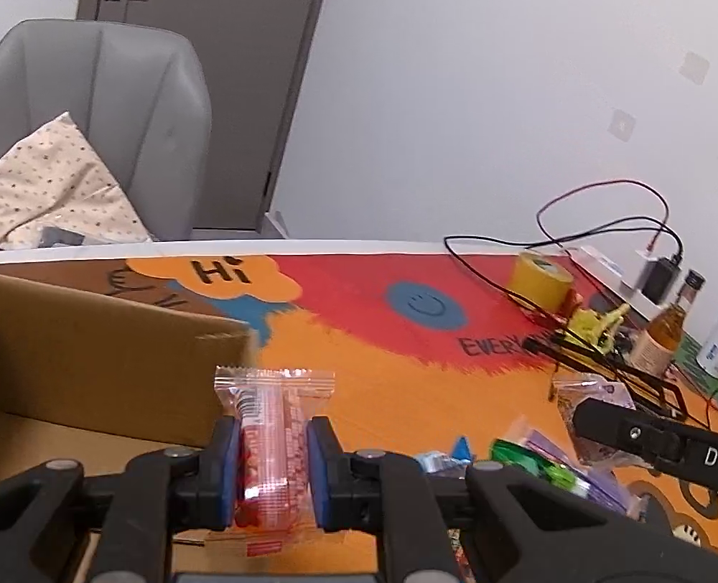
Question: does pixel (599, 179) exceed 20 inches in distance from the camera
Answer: Yep.

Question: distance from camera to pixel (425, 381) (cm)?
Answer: Pixel (425, 381) sits about 47.0 centimetres away.

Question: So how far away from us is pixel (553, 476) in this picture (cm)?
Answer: Depth: 35.2 centimetres.

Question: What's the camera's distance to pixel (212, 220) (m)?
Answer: Pixel (212, 220) sits about 2.200 metres away.

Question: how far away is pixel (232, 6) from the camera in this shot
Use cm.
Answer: It's 173.0 centimetres away.

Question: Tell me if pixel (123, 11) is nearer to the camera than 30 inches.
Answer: Nope.

